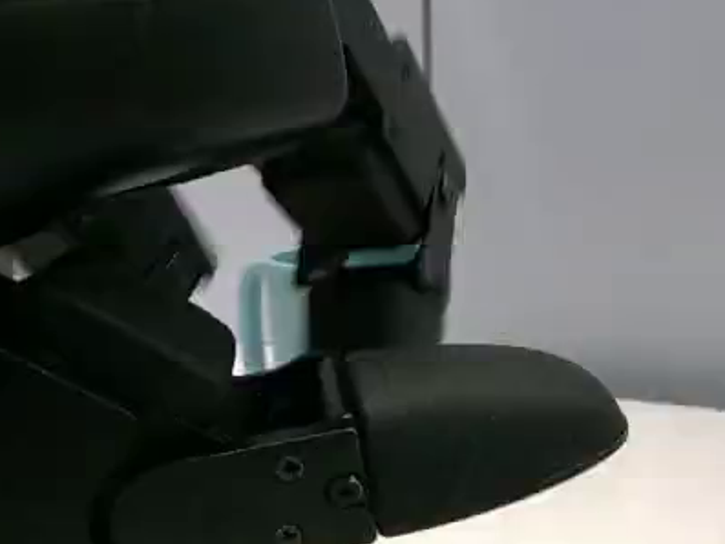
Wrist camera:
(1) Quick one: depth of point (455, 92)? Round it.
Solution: 42 centimeters
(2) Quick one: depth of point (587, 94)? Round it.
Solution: 39 centimeters
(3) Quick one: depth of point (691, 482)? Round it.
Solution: 30 centimeters
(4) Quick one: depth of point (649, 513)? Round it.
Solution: 27 centimeters
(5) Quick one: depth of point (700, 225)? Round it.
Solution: 38 centimeters
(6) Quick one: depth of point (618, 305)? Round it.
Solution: 41 centimeters
